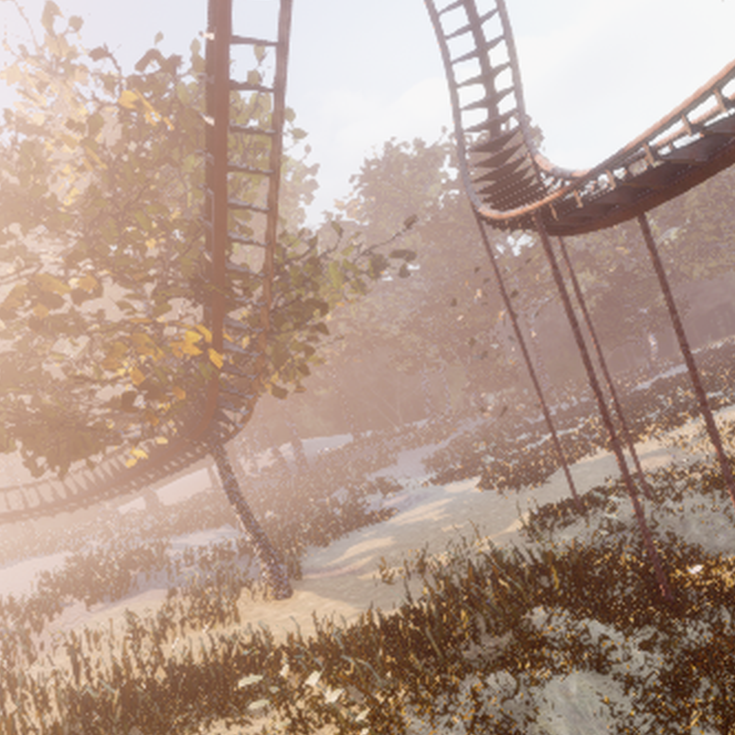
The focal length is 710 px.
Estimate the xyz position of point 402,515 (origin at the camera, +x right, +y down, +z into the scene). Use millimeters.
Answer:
(1772, 7976, 37129)

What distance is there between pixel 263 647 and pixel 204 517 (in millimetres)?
35680

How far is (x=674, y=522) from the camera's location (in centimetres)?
2176

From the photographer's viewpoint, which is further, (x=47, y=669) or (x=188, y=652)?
(x=47, y=669)

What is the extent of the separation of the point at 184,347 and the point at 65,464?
5533 millimetres

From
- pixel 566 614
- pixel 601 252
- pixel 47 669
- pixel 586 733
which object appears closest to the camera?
pixel 586 733

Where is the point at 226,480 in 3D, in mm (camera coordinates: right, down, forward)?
(-5326, 4250, 25635)

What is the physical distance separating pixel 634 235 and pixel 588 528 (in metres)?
67.4

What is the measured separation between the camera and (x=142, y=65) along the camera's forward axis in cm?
2145

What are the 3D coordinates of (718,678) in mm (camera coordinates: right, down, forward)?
(6439, 5804, 13046)

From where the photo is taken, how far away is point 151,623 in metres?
22.9

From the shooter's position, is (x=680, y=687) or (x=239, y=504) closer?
(x=680, y=687)

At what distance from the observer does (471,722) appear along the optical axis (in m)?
11.6

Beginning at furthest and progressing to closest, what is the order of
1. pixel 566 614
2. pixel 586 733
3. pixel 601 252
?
pixel 601 252, pixel 566 614, pixel 586 733

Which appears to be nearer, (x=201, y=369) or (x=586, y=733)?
(x=586, y=733)

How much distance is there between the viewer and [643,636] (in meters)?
14.6

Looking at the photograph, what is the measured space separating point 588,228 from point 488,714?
10.7 meters

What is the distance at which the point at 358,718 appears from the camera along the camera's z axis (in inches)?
442

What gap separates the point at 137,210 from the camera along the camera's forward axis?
20.1 meters

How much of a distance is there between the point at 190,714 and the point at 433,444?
59533 mm

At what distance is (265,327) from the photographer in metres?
21.1

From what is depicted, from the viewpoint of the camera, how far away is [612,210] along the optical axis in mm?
16036

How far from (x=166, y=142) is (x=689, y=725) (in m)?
21.2
